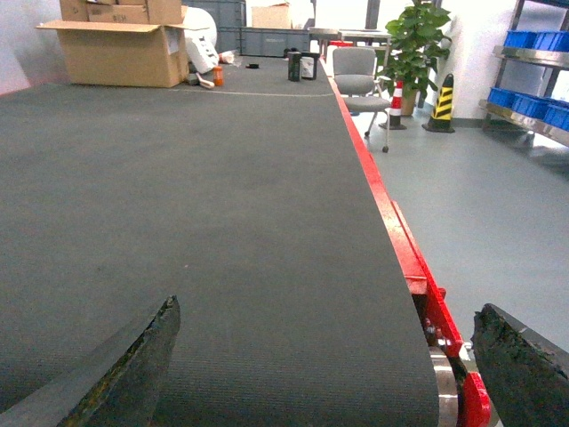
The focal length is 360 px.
### I'd like to know which is nearer the camera: the spot at (228,87) or the spot at (188,347).
the spot at (188,347)

### How far is the spot at (189,84) located from the spot at (228,392)?
1578 millimetres

### Which is further off, the spot at (228,392) or the spot at (227,239)?
the spot at (227,239)

### hey which is further back, the spot at (189,84) or the spot at (307,130)
the spot at (189,84)

### How far away does the spot at (414,400) sit from the point where this was shot?
331 millimetres

